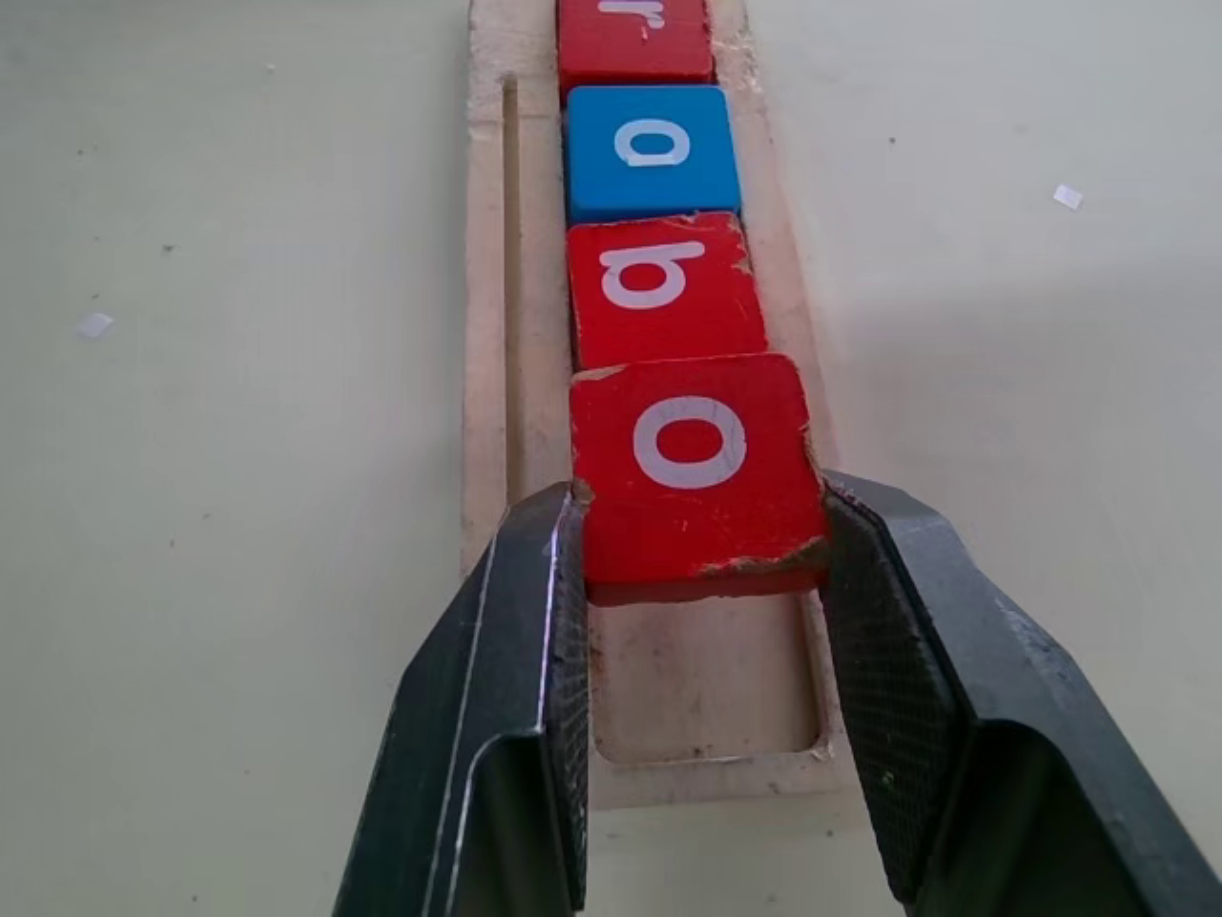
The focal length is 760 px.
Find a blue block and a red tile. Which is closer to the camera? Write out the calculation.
Blue block: pixel (676, 176), depth ≈ 13.5 cm
Red tile: pixel (694, 469), depth ≈ 9.7 cm
Depths: 9.7 < 13.5
Closer: red tile
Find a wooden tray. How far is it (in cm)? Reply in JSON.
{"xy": [715, 705], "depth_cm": 10.7}
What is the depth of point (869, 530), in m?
0.08
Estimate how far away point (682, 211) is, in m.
0.13
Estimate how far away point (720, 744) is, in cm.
10.4
